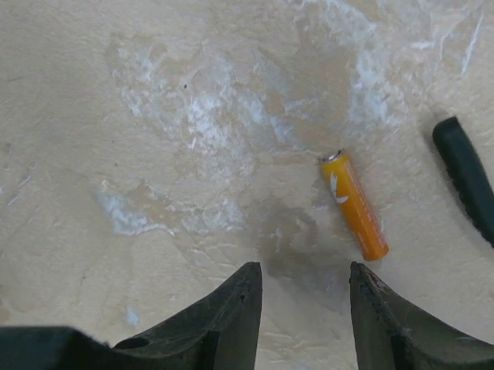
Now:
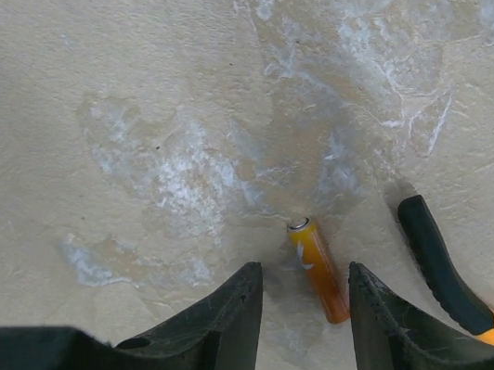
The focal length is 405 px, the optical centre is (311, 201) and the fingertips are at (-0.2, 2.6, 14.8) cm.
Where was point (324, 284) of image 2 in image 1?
[359, 220]
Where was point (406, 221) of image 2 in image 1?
[442, 144]
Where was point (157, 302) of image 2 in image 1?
[192, 249]
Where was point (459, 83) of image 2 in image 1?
out of view
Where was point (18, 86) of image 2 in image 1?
[47, 31]
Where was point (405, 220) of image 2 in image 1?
[441, 144]
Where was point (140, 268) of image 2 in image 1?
[174, 214]
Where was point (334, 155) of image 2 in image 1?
[363, 83]
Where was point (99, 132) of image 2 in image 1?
[127, 73]
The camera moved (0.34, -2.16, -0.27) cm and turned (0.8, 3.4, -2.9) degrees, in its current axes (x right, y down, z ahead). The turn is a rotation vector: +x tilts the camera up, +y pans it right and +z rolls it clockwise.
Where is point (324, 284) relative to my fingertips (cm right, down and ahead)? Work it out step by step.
Match in image 1: (359, 220)
Lens distortion: small
With the camera's turn undone = (359, 220) rotated by (-0.8, -3.4, 2.9) degrees = (334, 227)
Disparity in y = 227 - 284 = -57 px
Pixels from centre = 227 - 201 = 26 px
Depth = (focal length * move down - pixels from centre * move ahead) / disparity = (405 * (-2.16) - 26 * (-0.27)) / (-57) = (-874.8 - (-7.02)) / (-57) = -867.78 / (-57) = 15.2 cm
Right of the camera = (x - centre x) * depth / focal length = (324 - 311) * 15.2 / 405 = 0.5 cm
Down from the camera = (y - centre y) * depth / focal length = (284 - 201) * 15.2 / 405 = 3.1 cm
Offset = (right, down, depth) - fingertips = (0.5, 3.1, 15.2) - (-0.2, 2.6, 14.8) = (0.7, 0.5, 0.4) cm
Would closing now pinch that exact spot? yes
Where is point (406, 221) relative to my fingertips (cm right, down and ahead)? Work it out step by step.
Match in image 1: (442, 144)
Lens distortion: small
With the camera's turn undone = (442, 144) rotated by (-0.8, -3.4, 2.9) degrees = (418, 157)
Disparity in y = 157 - 221 = -64 px
Pixels from centre = 157 - 201 = -44 px
Depth = (focal length * move down - pixels from centre * move ahead) / disparity = (405 * (-2.16) - (-44) * (-0.27)) / (-64) = (-874.8 - 11.88) / (-64) = -886.68 / (-64) = 13.9 cm
Right of the camera = (x - centre x) * depth / focal length = (406 - 311) * 13.9 / 405 = 3.3 cm
Down from the camera = (y - centre y) * depth / focal length = (221 - 201) * 13.9 / 405 = 0.7 cm
Offset = (right, down, depth) - fingertips = (3.3, 0.7, 13.9) - (-0.2, 2.6, 14.8) = (3.5, -1.9, -0.9) cm
Would closing now pinch that exact spot? no
